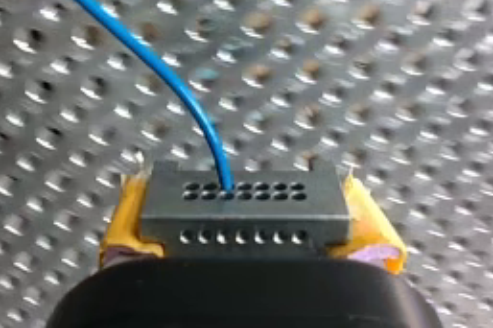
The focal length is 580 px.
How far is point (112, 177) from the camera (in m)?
0.23
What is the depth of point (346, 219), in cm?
11.9
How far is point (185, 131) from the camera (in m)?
0.23
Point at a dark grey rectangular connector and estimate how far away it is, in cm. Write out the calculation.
Location: (281, 217)
Opposite edges: (142, 209), (346, 209)
Size in the image = 346 - 142 = 204 px
Real size ≈ 4.3 cm
Depth = focal length × real size / size in the image = 580 × 4.3 / 204 = 12.2 cm
